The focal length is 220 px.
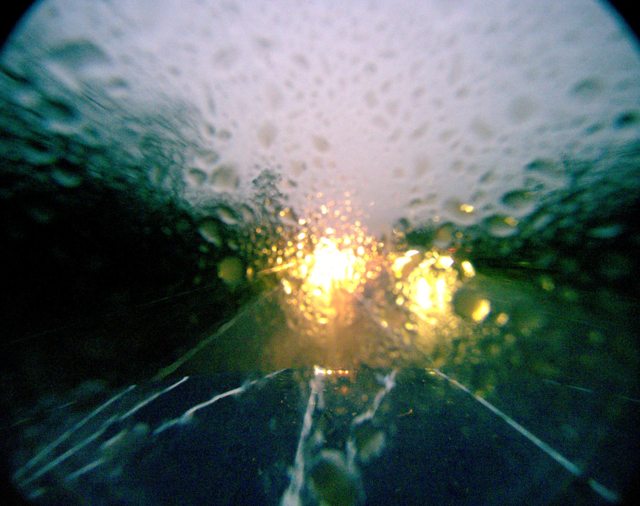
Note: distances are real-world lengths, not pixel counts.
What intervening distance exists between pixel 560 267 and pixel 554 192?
157 feet

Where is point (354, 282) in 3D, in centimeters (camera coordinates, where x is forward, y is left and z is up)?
(1227, -179, -146)

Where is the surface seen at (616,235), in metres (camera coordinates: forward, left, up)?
(25.78, -33.91, 2.31)

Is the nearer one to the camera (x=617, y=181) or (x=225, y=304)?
(x=225, y=304)

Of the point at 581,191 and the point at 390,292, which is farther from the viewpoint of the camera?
the point at 581,191

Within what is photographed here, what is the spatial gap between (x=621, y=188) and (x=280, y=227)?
5836 cm

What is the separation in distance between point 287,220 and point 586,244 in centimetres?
5973

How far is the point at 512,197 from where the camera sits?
5047cm

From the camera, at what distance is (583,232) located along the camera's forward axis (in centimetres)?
3487

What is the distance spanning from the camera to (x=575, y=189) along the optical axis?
1537 inches

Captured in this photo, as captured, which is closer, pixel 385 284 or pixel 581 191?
pixel 385 284

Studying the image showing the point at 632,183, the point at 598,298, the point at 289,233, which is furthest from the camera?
the point at 289,233

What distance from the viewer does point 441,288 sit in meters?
9.61

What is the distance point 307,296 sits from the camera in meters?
8.65

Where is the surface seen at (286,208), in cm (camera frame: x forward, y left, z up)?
(7038, 1077, 1466)

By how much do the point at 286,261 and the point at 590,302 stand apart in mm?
48171

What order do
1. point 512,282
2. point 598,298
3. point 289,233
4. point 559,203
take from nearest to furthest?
1. point 598,298
2. point 512,282
3. point 559,203
4. point 289,233

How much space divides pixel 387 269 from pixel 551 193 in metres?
45.1

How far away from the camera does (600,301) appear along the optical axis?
6.79 m

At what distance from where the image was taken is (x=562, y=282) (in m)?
9.00

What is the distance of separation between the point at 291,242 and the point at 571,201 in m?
57.5

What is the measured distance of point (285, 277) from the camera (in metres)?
16.3

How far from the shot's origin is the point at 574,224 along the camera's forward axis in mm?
35360
